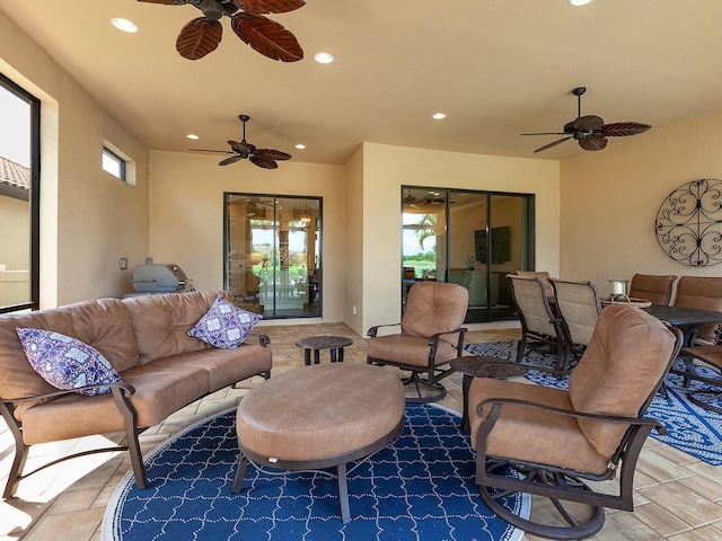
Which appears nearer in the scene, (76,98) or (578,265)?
(76,98)

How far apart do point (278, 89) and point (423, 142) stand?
251cm

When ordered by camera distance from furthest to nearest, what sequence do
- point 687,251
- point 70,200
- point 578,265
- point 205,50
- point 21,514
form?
1. point 578,265
2. point 687,251
3. point 70,200
4. point 205,50
5. point 21,514

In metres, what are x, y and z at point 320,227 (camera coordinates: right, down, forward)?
(-0.78, -0.85, 6.77)

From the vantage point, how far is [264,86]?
371 centimetres

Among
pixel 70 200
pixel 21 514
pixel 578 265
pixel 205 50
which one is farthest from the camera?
pixel 578 265

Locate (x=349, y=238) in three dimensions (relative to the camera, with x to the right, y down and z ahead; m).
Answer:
(-0.22, -0.60, 6.48)

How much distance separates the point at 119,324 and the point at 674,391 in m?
4.82

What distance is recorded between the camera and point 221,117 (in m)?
4.55

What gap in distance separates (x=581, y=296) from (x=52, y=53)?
17.5 feet

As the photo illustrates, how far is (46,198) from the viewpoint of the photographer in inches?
128

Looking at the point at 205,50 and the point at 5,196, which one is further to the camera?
the point at 5,196

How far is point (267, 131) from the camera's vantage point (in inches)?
198

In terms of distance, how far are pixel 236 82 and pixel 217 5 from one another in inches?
72.7

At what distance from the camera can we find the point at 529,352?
4.64 meters

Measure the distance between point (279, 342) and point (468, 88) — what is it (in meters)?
4.16

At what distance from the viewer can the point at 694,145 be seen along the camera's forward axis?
4496 millimetres

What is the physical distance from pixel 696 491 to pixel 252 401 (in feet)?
7.95

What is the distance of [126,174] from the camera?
522cm

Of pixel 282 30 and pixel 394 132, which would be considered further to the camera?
pixel 394 132

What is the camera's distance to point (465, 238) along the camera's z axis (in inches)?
249

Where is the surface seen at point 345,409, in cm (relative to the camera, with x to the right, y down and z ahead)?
(-8, 71, 177)

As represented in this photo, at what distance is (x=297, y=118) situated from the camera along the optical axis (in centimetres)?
458
